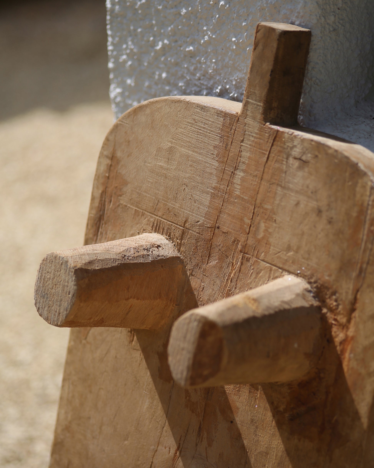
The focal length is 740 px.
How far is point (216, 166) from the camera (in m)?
0.473
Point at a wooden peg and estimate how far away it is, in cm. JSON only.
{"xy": [249, 337], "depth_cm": 39.3}
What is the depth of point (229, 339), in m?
0.385
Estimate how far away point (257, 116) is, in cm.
44.9
